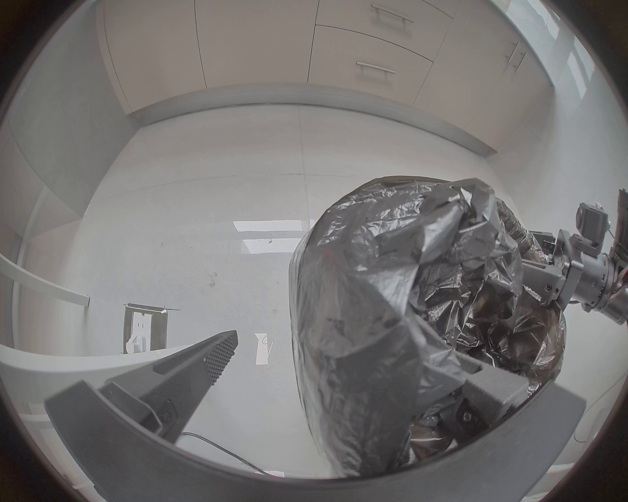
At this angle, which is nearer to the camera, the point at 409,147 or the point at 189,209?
the point at 189,209

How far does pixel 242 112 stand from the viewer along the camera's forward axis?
51.5cm

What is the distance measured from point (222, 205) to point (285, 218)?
0.489 ft

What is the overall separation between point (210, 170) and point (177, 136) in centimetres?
30.6

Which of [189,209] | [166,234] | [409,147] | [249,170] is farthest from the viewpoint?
[409,147]

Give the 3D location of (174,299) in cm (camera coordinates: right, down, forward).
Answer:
(-25.9, 9.0, 25.6)

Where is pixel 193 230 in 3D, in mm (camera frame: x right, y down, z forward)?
(-256, -45, 313)

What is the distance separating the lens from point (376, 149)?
50.4cm

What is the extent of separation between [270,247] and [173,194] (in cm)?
30.4

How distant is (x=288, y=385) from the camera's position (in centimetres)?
23.2

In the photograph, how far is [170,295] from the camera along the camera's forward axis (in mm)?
256

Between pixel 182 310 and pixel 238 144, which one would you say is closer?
pixel 182 310

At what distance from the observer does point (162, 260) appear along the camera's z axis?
0.278 meters

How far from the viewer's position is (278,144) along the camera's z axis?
0.447 metres

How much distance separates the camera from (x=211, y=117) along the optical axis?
490 mm

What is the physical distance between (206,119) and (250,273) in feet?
2.151

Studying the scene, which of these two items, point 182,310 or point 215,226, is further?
point 215,226

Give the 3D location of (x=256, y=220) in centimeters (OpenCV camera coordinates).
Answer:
(-11.8, -6.5, 34.1)

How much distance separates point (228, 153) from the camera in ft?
1.356

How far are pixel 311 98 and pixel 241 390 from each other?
0.927m

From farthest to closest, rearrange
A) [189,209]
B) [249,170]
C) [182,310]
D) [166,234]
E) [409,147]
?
[409,147] > [249,170] > [189,209] > [166,234] > [182,310]

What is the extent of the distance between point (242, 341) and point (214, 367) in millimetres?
215

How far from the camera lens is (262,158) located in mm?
415
